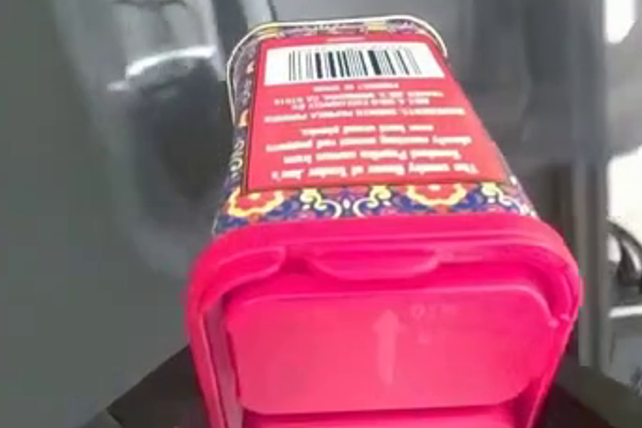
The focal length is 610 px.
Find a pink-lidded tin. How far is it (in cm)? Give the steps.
Location: (368, 291)
Edges: (188, 290), (578, 268)
Span in pixels = sqrt((578 - 188)**2 + (290 - 268)**2) = 391 px
True span ~ 4.5 cm
Depth = focal length * true span / span in pixels = 610 * 4.5 / 391 = 7.0 cm
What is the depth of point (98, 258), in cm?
27.3
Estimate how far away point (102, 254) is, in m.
0.273
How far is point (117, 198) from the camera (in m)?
0.269
